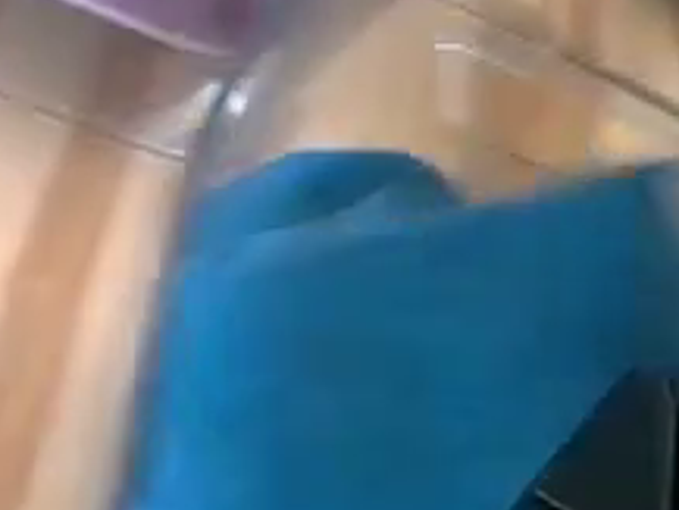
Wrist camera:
Prompt: If you stretched a string from the surface at column 574, row 442 straight to the surface at column 495, row 14, how long would it be? Use a full sentence.
Response: Taking depth into account, the surface at column 574, row 442 and the surface at column 495, row 14 are 343 mm apart.

Prompt: Less than 100 mm between the lens and the surface at column 414, row 57?
Response: nope

Prompt: Do you think the surface at column 32, row 442 or the surface at column 574, row 442 is closer to the camera? Use a full sentence.
Response: The nearer to the camera, of the surface at column 32, row 442 and the surface at column 574, row 442, is the surface at column 574, row 442.

Prompt: So how far away from us is the surface at column 495, row 14 in this picture? Use a full sentence.
Response: From where the picture was taken, the surface at column 495, row 14 is about 405 mm away.

Prompt: How much distance separates the camera from the surface at column 48, row 370? Use a full sentence.
Response: Relative to the camera, the surface at column 48, row 370 sits at a depth of 258 mm.

Prompt: Camera distance of the surface at column 295, row 86? Use a full sentence.
Response: From where the picture was taken, the surface at column 295, row 86 is about 337 mm away.

